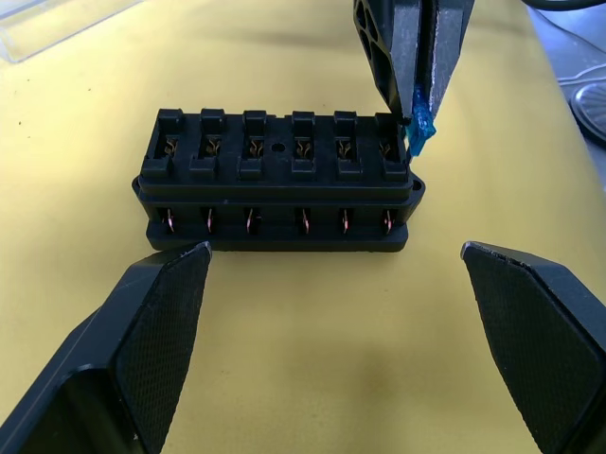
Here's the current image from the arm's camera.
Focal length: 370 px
How wide is the black slotted plastic fuse box where the fingers would close on it? Tell me briefly. -> 49 millimetres wide.
Longest side of the black slotted plastic fuse box — how long? Tell me briefly. -> 102 millimetres or so.
